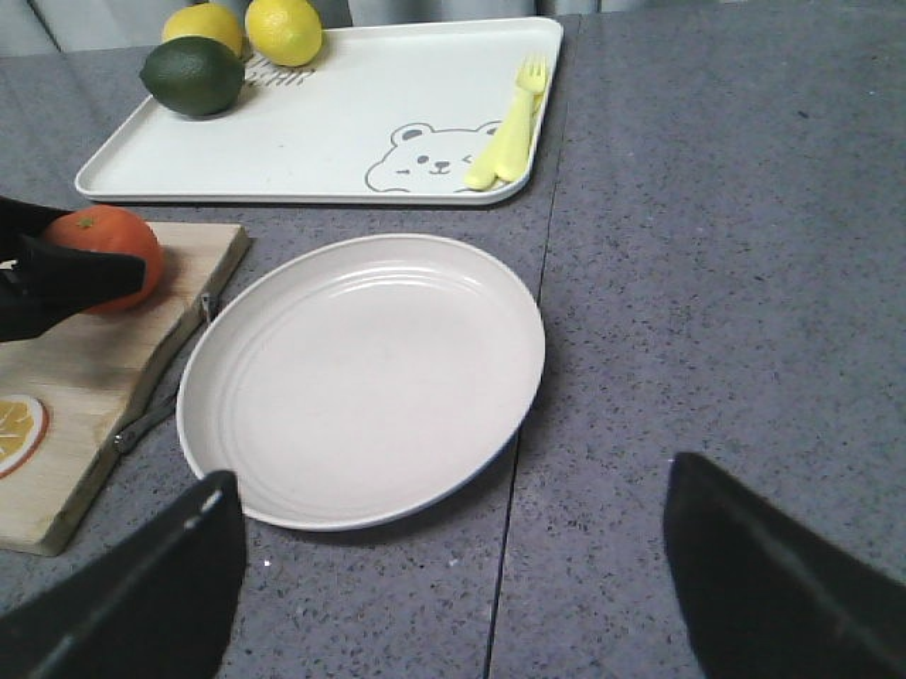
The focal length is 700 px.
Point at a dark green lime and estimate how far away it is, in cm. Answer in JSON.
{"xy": [193, 74], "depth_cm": 59.1}
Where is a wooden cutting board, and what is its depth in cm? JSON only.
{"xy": [92, 368], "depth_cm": 41.6}
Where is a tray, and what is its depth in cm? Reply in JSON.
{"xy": [337, 128], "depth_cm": 58.6}
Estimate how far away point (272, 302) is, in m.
0.43
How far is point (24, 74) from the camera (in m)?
0.78
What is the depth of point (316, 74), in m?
0.66
